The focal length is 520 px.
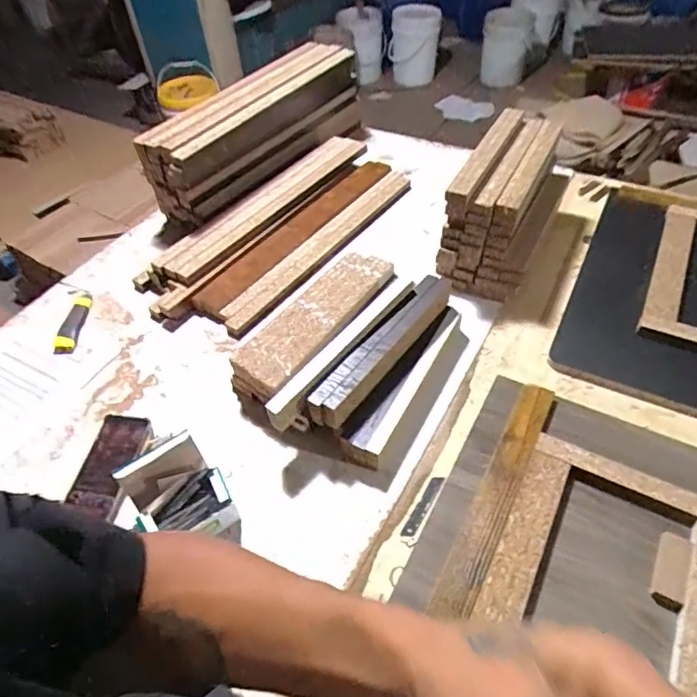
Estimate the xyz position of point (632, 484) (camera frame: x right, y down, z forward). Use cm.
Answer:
(36.9, 17.7, 67.8)

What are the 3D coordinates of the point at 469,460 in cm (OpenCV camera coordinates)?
(17.0, 15.7, 73.4)

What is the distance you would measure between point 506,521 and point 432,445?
15.6cm

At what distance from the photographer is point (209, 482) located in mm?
700

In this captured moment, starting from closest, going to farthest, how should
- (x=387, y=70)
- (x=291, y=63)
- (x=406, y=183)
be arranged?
1. (x=291, y=63)
2. (x=406, y=183)
3. (x=387, y=70)

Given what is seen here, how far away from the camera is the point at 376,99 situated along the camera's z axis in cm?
258.6

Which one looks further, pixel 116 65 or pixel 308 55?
pixel 116 65

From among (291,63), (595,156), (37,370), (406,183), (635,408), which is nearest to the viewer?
(635,408)

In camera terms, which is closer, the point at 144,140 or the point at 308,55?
the point at 144,140

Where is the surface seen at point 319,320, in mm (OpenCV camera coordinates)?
(-46, -45, 822)

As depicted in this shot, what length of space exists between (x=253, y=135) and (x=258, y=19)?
3.383 ft

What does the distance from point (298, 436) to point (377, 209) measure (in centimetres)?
56.1

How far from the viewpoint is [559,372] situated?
2.736ft

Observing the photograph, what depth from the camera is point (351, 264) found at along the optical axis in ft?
2.931

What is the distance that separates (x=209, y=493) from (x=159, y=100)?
1.683 metres

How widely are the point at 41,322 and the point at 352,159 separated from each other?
2.320 feet

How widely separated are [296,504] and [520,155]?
696 millimetres

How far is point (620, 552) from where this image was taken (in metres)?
0.648

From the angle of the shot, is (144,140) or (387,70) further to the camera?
(387,70)

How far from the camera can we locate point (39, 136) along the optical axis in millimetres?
1884

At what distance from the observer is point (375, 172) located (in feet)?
3.790

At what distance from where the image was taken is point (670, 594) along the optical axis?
23.64 inches

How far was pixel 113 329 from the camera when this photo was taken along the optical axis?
0.937m
